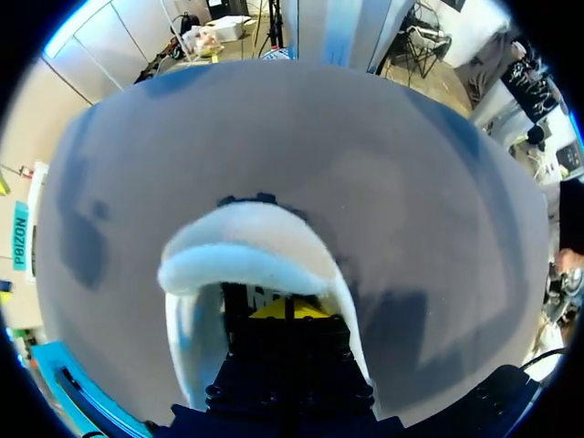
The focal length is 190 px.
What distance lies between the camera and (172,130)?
0.600 ft

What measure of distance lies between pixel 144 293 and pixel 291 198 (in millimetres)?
185

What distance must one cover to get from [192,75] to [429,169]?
1.145 ft

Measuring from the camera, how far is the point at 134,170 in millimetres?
177

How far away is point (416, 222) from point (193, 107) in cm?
28.6

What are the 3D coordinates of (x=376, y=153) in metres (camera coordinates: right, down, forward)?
(0.086, -0.070, 0.172)

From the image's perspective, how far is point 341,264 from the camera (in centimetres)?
15.6

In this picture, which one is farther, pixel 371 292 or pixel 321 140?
pixel 321 140

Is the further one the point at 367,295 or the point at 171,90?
the point at 171,90

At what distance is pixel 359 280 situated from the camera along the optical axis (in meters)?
0.154

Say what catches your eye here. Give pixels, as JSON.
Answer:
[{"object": "shoe", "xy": [247, 265]}]

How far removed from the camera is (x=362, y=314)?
5.85 inches

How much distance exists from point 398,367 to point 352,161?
21.9 cm

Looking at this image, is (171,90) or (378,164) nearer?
(378,164)

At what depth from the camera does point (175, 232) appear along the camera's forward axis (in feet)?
0.535

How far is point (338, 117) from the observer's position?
180 mm

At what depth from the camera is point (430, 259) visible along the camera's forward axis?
154 millimetres

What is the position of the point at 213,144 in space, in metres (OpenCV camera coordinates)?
(-0.080, -0.082, 0.177)
